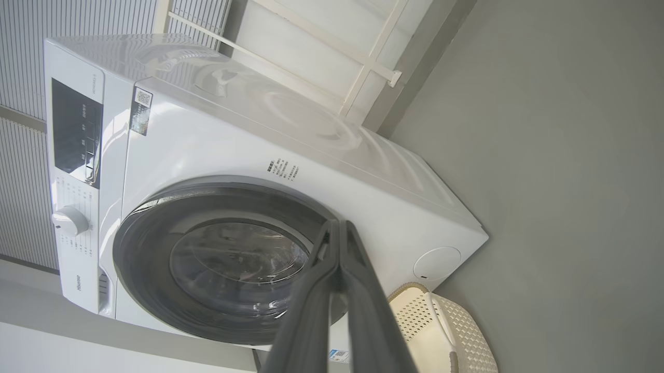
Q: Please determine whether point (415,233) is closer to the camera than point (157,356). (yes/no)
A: yes
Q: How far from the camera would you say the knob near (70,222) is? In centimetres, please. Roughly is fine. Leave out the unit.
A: 43
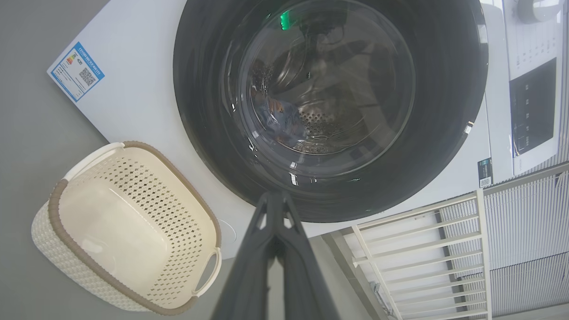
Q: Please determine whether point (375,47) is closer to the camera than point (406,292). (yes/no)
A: yes
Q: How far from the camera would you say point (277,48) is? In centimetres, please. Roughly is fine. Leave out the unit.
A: 39
